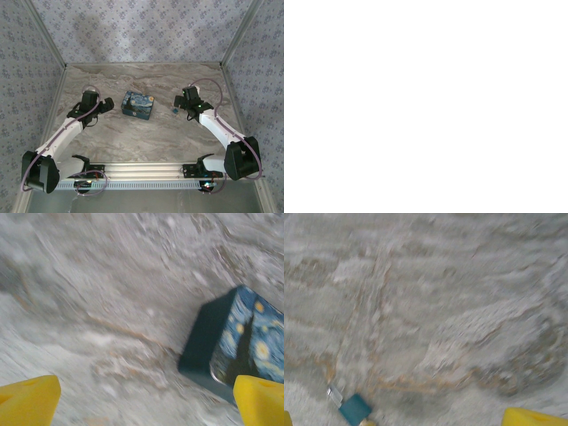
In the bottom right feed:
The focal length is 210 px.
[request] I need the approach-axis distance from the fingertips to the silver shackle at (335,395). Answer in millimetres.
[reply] 105 millimetres.
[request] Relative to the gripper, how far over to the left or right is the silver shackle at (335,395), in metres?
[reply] Left 0.063 metres.
